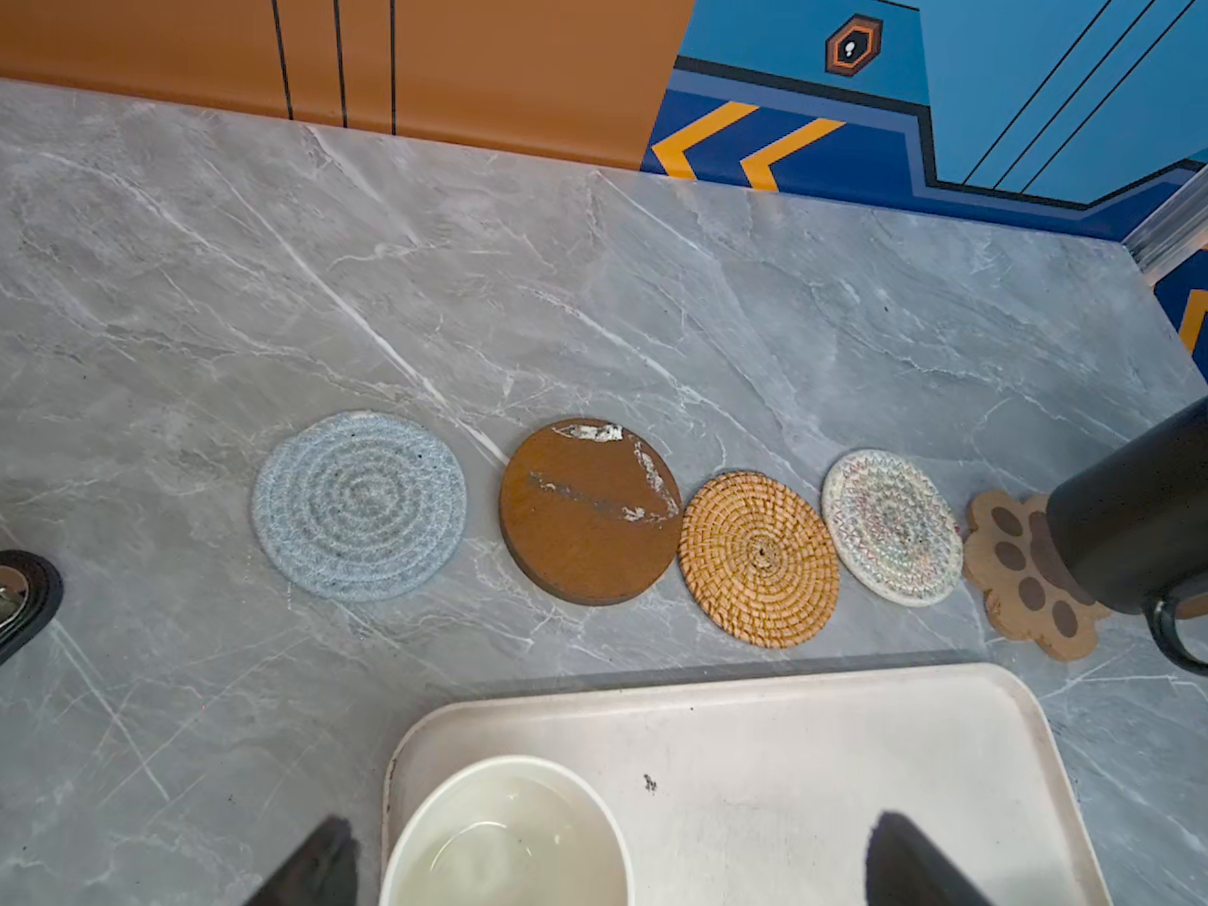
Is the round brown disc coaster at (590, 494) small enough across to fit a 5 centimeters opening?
No
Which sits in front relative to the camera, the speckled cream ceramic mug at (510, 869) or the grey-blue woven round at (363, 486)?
The speckled cream ceramic mug
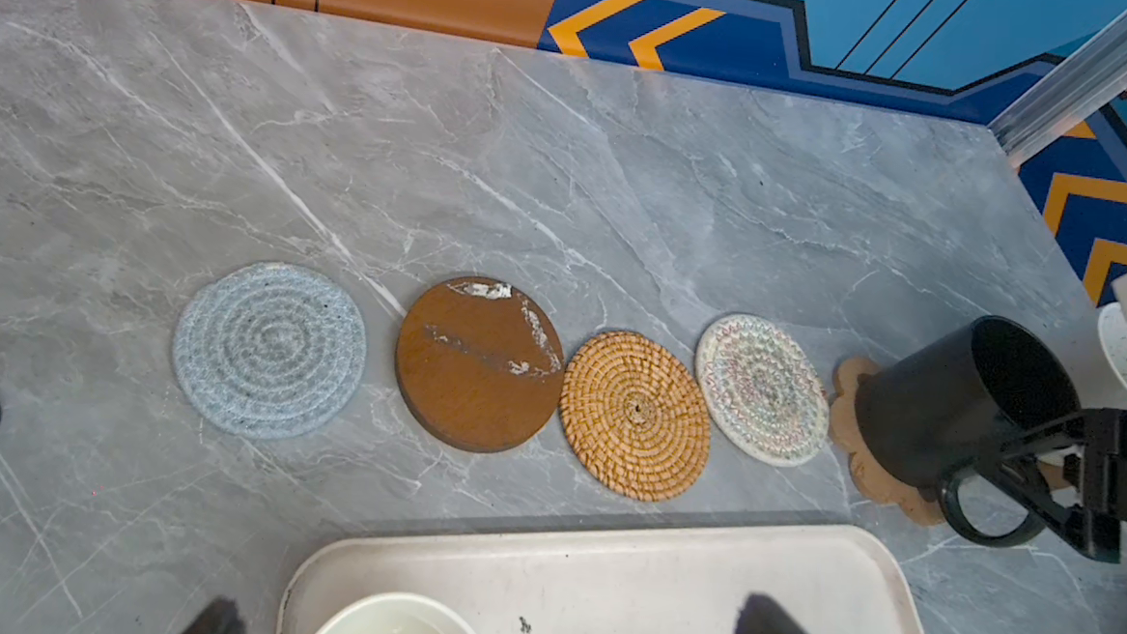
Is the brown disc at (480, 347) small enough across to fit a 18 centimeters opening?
Yes
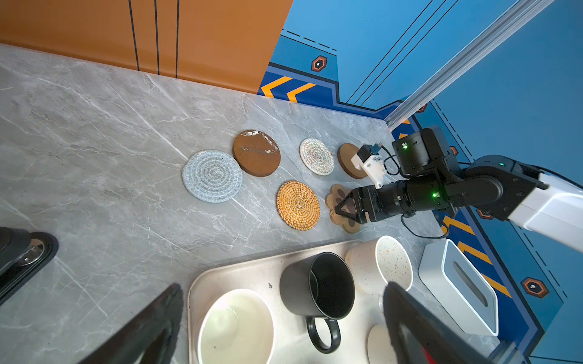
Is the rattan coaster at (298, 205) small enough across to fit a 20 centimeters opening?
Yes
